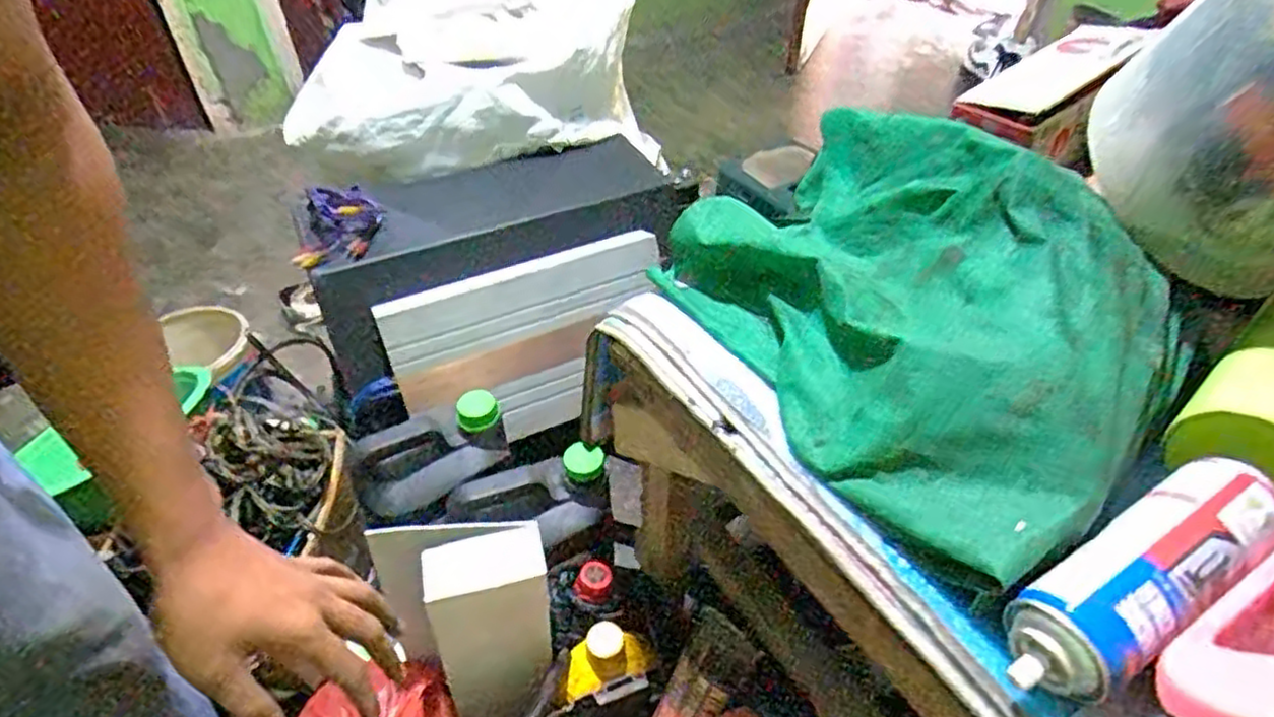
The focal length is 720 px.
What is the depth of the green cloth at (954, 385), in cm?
47.1
